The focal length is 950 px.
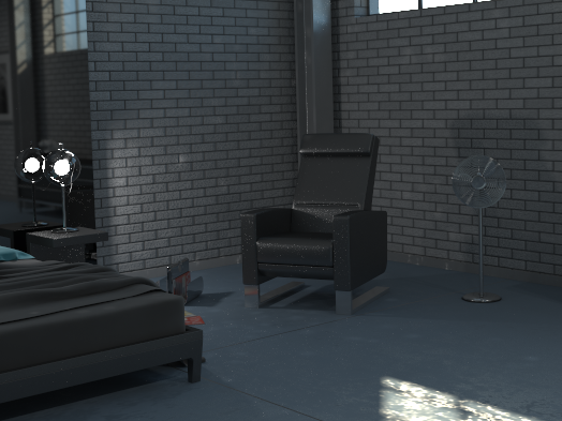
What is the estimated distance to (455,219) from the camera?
23.8ft

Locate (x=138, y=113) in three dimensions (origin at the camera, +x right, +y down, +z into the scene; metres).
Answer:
(-1.08, -0.74, 7.17)

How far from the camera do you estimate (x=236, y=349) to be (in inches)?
205

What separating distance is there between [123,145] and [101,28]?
2.88ft

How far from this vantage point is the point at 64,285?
15.6ft

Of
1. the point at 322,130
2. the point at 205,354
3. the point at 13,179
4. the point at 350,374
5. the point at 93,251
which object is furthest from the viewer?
the point at 322,130

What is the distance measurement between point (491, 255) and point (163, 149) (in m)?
2.60

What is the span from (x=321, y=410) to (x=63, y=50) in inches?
139

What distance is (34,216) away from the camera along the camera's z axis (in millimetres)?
6531

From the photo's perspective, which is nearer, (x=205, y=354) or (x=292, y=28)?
(x=205, y=354)

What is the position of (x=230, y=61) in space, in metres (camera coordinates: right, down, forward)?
(-0.41, -1.21, 7.68)

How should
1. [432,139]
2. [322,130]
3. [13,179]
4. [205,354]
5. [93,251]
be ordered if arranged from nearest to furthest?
1. [205,354]
2. [13,179]
3. [93,251]
4. [432,139]
5. [322,130]

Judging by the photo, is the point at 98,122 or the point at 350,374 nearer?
the point at 350,374

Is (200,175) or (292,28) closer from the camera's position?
(200,175)

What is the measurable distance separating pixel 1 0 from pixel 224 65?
199cm

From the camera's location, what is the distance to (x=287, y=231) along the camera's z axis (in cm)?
657

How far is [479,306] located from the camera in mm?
6056

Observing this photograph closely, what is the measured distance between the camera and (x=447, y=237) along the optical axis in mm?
7320

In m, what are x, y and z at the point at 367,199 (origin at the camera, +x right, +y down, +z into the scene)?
(0.58, -0.07, 6.45)

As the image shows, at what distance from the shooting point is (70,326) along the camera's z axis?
4.20 meters

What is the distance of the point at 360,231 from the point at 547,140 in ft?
5.11

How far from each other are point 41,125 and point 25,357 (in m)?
2.78

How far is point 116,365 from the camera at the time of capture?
4300 mm
